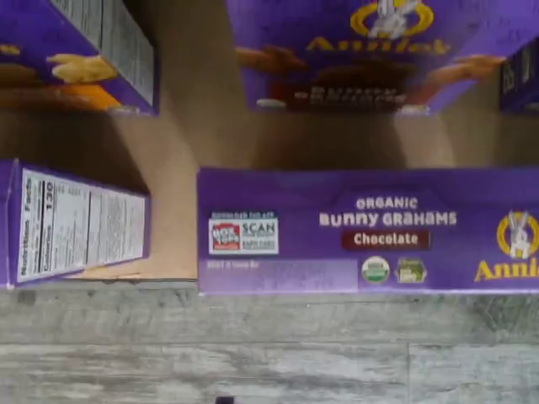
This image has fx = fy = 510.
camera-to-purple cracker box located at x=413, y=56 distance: 25.6 cm
